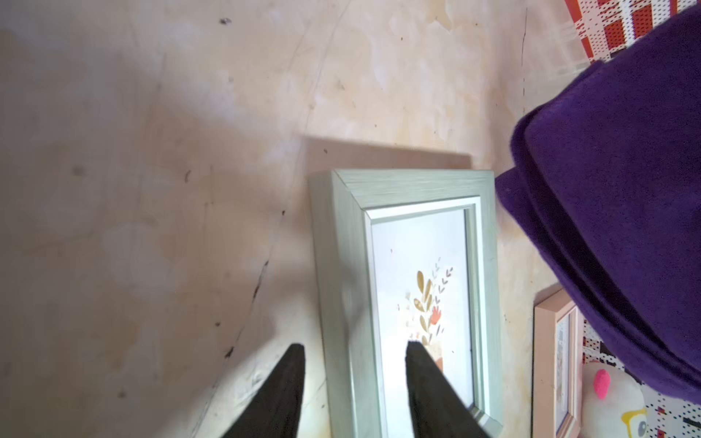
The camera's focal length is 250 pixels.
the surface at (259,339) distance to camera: 10.1 cm
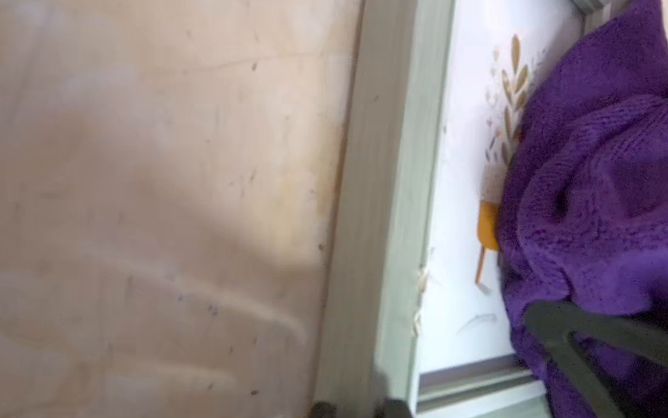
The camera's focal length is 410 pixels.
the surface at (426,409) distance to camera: 12.2 cm
